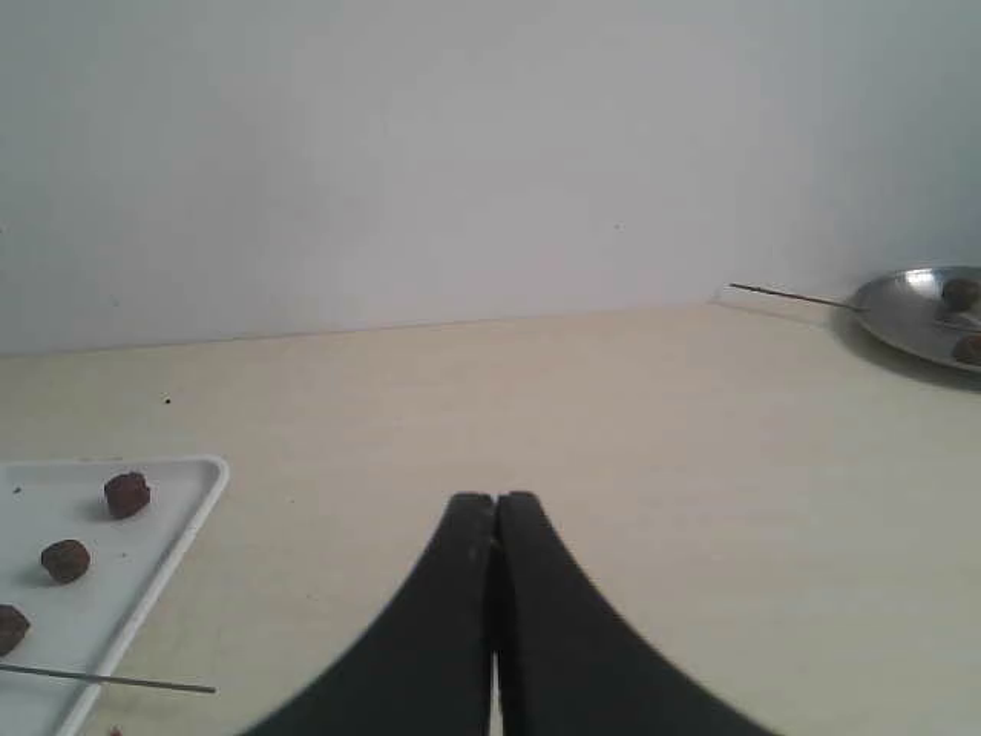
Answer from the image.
### How should I move — left/right, up/down — so the gripper aims at the thin metal skewer near (178, 689)?
Left by 144 mm, down by 204 mm

### Estimate how much forward motion is left before the fingertips draw level with the thin metal skewer near (178, 689).
Roughly 178 mm

